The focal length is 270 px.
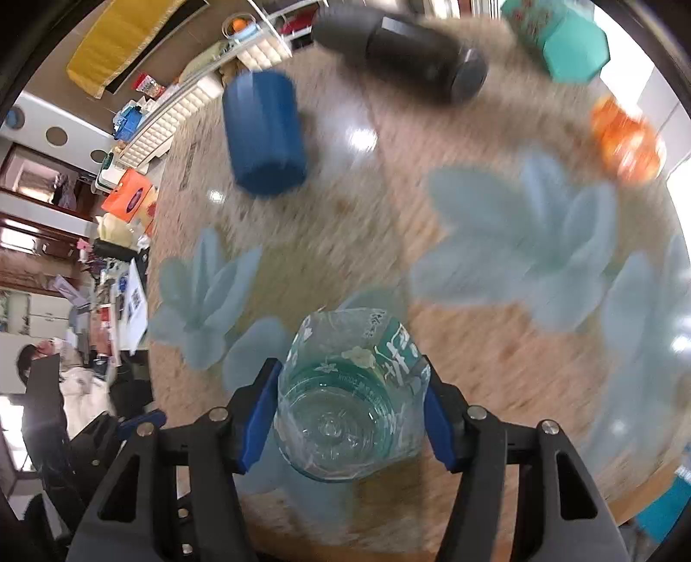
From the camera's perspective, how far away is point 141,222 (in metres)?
0.695

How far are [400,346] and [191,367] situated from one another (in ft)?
0.770

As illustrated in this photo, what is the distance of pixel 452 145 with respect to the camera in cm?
17.2

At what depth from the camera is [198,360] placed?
9.09 inches

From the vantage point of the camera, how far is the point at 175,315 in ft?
0.822

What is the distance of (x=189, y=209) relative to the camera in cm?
26.5

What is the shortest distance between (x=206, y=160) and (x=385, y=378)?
0.326 metres

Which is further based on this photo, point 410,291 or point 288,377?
point 410,291

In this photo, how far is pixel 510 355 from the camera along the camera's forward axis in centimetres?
14.5

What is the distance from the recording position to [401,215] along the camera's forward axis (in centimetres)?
18.0

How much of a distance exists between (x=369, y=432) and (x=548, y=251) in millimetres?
161

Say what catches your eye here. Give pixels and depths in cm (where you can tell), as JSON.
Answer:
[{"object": "orange bottle", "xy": [626, 143]}, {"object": "blue cylinder", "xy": [263, 134], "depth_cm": 16.4}, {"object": "teal hexagonal box", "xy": [566, 39]}, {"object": "black cylinder", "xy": [414, 56]}, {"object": "cup", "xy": [350, 389], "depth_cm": 9.3}, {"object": "flower-patterned table", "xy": [345, 225], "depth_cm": 19.3}]

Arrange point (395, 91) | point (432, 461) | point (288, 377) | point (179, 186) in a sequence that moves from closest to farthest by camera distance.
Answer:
point (288, 377) < point (432, 461) < point (395, 91) < point (179, 186)

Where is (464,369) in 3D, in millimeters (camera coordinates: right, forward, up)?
(75, 154, -49)

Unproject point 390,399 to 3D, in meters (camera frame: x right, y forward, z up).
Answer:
(0.016, 0.093, -0.039)

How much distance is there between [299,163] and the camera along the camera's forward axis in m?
0.184

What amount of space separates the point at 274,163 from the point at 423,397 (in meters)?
0.170

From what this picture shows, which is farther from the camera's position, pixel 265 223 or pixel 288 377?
pixel 265 223
